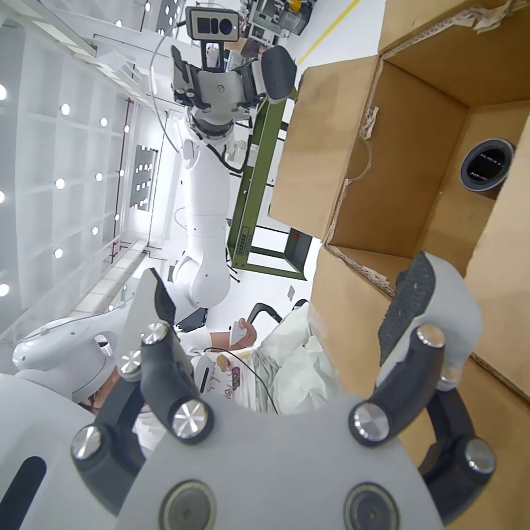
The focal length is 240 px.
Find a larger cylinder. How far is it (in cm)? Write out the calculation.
Pixel: (487, 165)
Endpoints: (476, 192), (496, 138)
Span in pixels = sqrt((496 - 476)**2 + (192 - 138)**2) = 58 px
Physical span ~ 5.2 cm
Depth = focal length * physical span / span in pixels = 240 * 5.2 / 58 = 21.5 cm
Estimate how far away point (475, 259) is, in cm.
14.3
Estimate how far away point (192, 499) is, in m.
0.044
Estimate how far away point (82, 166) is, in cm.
499.3
